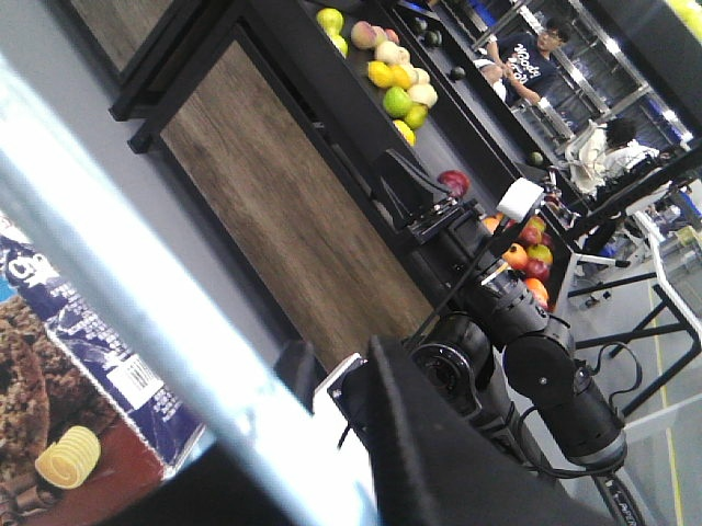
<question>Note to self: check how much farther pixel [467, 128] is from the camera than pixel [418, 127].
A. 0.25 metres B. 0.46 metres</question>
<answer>A. 0.25 metres</answer>
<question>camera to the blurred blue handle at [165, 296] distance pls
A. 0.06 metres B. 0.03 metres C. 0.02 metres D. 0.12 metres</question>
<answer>A. 0.06 metres</answer>
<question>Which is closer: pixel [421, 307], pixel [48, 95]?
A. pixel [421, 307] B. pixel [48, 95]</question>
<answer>A. pixel [421, 307]</answer>
